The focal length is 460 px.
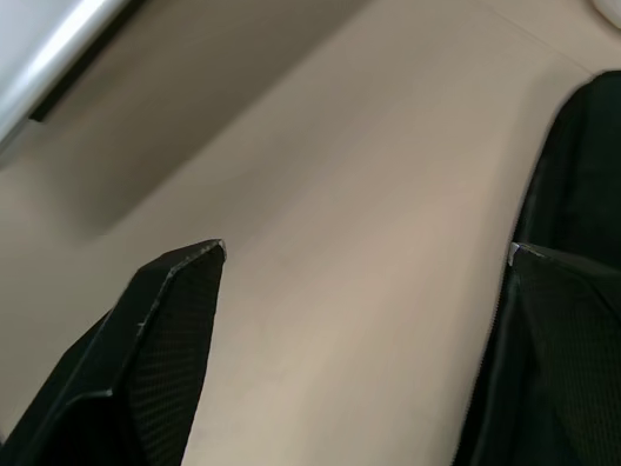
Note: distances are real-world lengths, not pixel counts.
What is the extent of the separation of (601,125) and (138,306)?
0.25 metres

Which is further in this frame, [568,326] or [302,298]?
[302,298]

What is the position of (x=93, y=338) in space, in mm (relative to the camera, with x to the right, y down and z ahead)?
(-31, 15, 67)

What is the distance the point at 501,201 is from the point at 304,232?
0.360ft

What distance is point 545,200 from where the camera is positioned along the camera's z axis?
0.758 feet

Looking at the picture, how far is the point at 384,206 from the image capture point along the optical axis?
25.0 cm

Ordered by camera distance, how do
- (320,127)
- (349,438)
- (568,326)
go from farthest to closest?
(320,127) > (349,438) > (568,326)

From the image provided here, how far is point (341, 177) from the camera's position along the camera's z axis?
0.26 meters

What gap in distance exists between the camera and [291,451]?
20.0 cm

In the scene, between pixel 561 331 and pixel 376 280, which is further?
pixel 376 280

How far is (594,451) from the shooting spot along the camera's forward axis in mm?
70

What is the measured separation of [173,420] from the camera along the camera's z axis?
0.07 metres

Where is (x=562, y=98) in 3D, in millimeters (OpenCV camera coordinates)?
(155, -83, 274)

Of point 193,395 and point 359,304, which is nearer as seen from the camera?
point 193,395

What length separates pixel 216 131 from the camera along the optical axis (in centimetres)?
27.1

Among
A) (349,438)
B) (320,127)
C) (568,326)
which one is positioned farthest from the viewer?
(320,127)

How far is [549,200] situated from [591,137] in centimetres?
4.2

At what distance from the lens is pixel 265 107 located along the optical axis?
10.98 inches

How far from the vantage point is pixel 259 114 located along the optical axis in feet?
0.91

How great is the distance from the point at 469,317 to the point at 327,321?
0.07m

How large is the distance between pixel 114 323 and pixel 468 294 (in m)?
0.19

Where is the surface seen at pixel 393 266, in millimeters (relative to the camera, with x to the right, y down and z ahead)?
(42, 17, 236)
